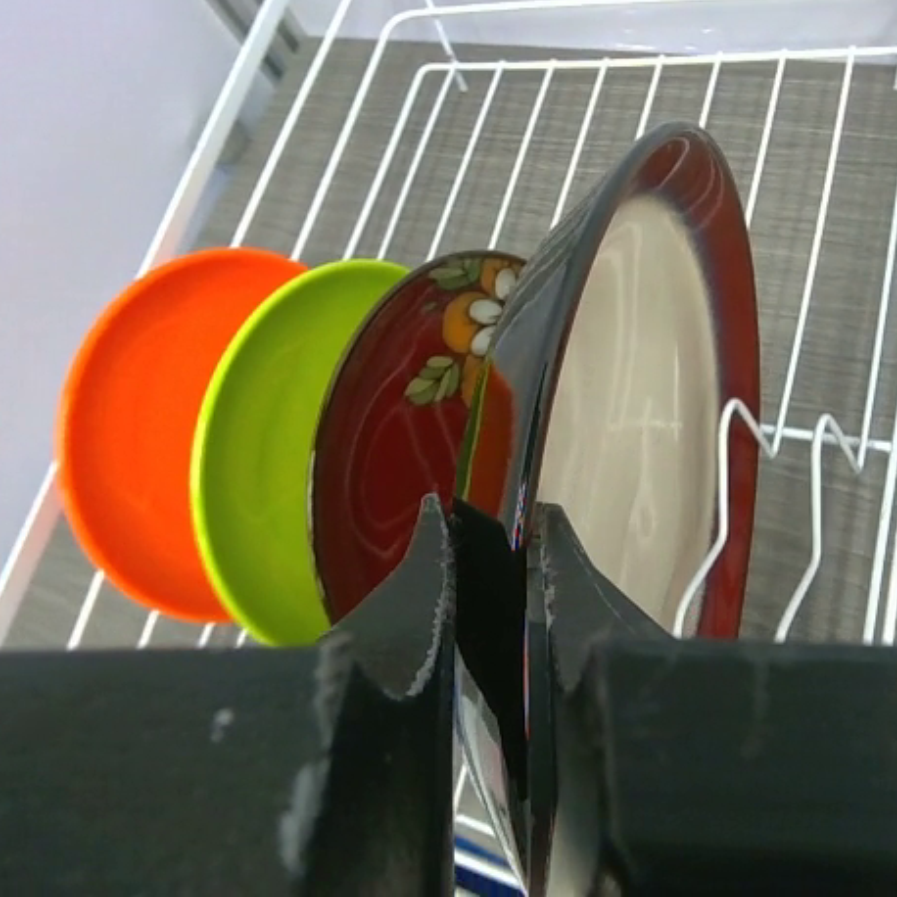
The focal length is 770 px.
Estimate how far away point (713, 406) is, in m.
0.261
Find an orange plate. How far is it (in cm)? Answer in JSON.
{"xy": [147, 359], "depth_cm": 27.6}
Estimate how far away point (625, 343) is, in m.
0.203
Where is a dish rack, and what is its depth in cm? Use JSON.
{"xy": [461, 128], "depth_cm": 43.4}
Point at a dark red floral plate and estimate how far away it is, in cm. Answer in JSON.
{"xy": [408, 373], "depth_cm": 24.4}
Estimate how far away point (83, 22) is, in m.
0.406
